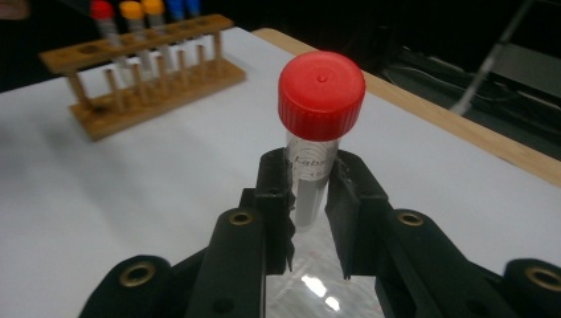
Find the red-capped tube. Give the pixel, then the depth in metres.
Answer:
(316, 125), 0.067 metres

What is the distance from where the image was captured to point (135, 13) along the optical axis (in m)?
0.328

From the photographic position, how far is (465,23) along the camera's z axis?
70.58 inches

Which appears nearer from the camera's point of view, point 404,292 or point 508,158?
point 404,292

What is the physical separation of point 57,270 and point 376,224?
0.273 m

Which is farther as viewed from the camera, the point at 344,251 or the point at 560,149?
the point at 560,149

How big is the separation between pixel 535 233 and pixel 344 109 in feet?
1.181

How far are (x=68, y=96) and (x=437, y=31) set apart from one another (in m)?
2.172

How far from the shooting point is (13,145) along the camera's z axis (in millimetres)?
327

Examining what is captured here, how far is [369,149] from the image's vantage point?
376 millimetres

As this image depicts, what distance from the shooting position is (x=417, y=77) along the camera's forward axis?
6.047 ft

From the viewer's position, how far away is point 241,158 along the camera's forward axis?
345mm

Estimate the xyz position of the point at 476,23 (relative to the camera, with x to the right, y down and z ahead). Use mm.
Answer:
(1209, -830, 1751)

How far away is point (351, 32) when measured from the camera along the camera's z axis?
5.055ft

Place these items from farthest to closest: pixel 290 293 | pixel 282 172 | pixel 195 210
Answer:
pixel 195 210 > pixel 290 293 > pixel 282 172

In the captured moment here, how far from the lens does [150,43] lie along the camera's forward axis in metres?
0.353

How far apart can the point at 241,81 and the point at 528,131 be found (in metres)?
1.730

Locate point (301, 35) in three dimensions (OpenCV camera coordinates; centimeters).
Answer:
(11.8, -69.3, 161.3)
